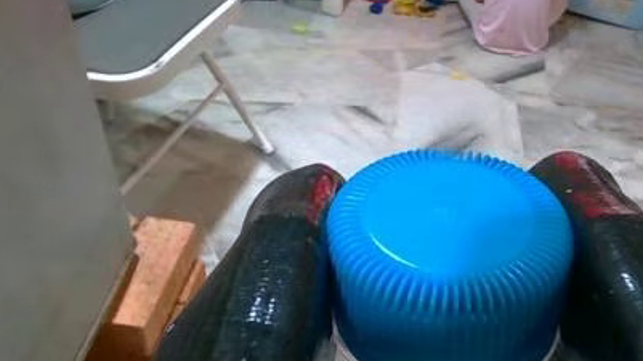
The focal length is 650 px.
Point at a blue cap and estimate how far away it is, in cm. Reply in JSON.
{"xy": [451, 246], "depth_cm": 7.1}
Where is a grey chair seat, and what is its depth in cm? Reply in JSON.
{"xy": [119, 40], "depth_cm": 104.1}
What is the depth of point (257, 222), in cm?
8.1
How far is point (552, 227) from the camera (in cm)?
7.4
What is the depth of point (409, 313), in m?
0.067
